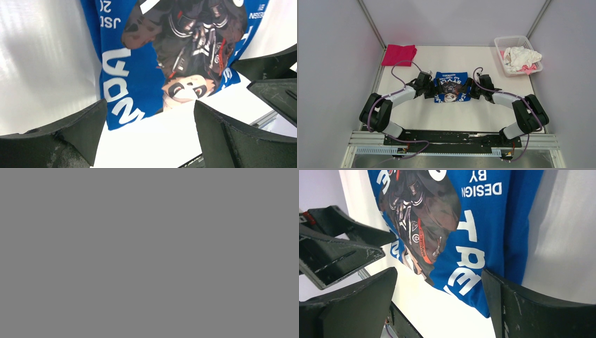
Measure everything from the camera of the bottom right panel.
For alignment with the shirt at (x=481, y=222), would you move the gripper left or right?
Right.
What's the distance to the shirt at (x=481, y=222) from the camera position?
Approximately 12 cm.
